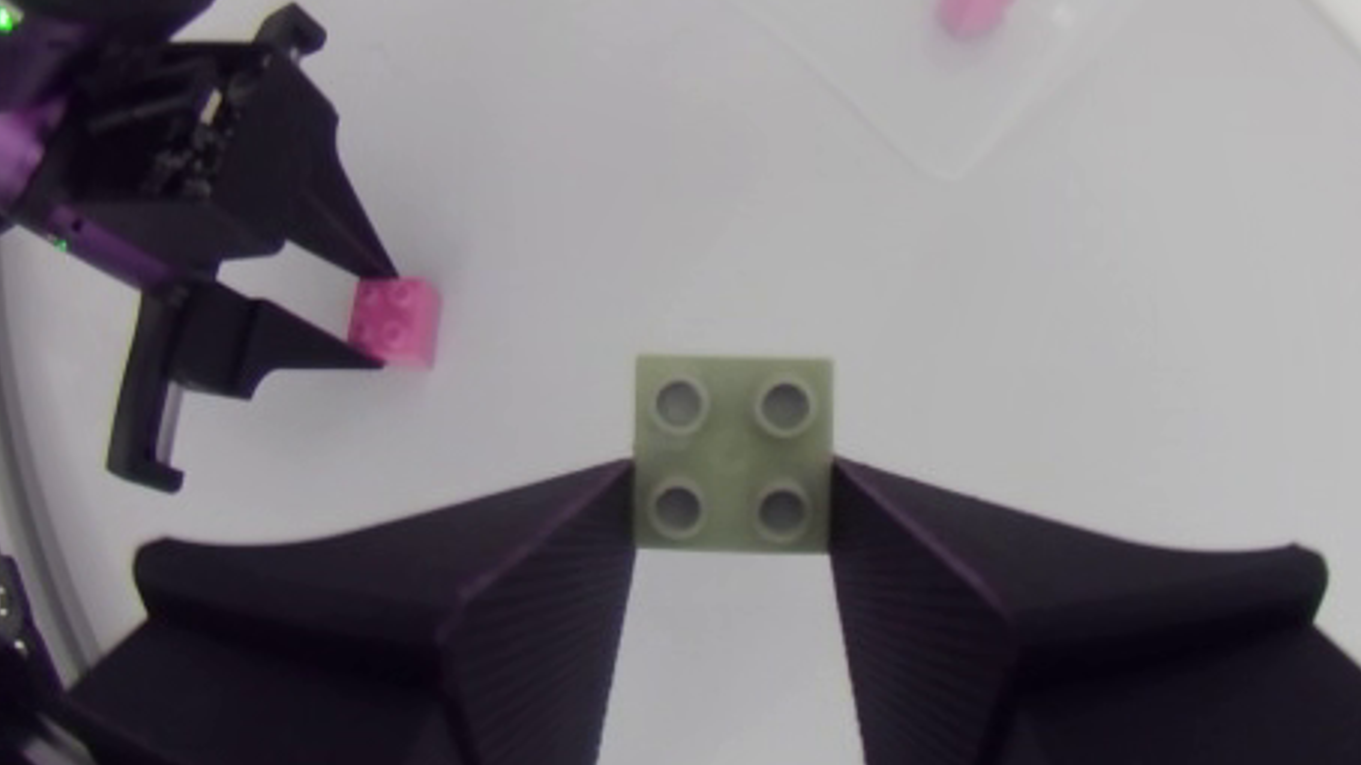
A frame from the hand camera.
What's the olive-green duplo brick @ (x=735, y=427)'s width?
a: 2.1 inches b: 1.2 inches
b
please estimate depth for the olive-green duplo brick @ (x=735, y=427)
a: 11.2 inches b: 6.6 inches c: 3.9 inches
c
